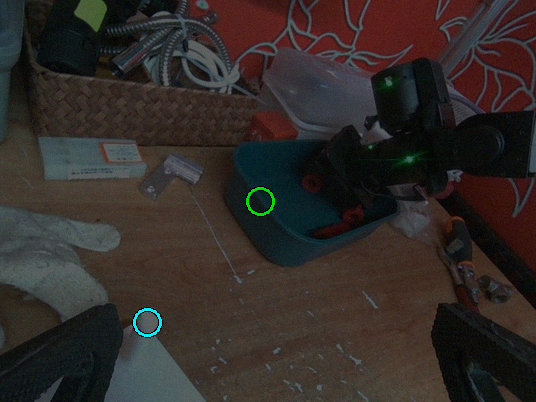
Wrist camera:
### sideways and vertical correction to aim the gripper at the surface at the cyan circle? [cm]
left 7.7 cm; down 7.6 cm

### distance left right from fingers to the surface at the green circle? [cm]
left 1.7 cm

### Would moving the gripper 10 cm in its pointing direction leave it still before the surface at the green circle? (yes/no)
yes

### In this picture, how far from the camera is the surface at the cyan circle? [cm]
roughly 19.5 cm

